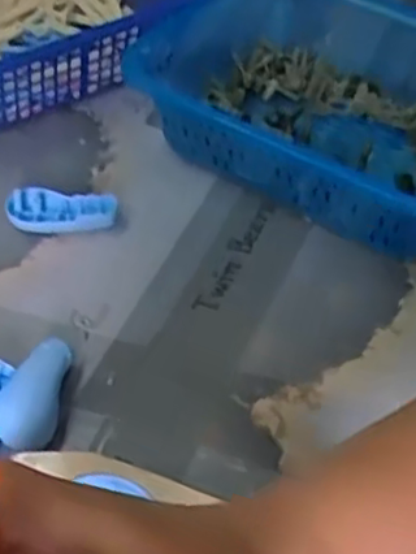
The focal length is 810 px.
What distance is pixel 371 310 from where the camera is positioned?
1.549 ft

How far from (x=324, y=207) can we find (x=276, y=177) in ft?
0.128

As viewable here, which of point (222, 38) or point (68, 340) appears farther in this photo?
point (222, 38)

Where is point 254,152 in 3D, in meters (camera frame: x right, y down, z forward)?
(0.027, -0.073, 0.513)

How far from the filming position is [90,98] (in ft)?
2.049

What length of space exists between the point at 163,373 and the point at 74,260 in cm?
11.2

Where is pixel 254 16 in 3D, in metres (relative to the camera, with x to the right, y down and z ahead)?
(0.031, -0.183, 0.622)

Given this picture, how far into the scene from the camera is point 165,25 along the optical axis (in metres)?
0.603

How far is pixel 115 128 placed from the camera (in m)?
0.597

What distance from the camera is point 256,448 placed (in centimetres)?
40.3

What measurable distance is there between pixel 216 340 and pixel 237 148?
131 millimetres

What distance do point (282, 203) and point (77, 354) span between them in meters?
0.171

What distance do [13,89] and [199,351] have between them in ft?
0.829

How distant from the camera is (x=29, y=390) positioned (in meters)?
0.405

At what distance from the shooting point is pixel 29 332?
0.457 m

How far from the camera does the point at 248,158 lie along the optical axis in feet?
1.709

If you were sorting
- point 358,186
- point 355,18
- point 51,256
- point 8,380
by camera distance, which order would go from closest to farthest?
1. point 8,380
2. point 358,186
3. point 51,256
4. point 355,18

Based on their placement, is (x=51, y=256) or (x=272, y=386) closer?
(x=272, y=386)

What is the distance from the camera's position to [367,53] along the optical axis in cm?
63.0

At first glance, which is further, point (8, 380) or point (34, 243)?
point (34, 243)

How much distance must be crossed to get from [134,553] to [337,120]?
464mm

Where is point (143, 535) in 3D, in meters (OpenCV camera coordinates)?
(-0.014, 0.056, 0.170)

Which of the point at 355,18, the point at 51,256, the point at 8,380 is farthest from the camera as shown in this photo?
the point at 355,18
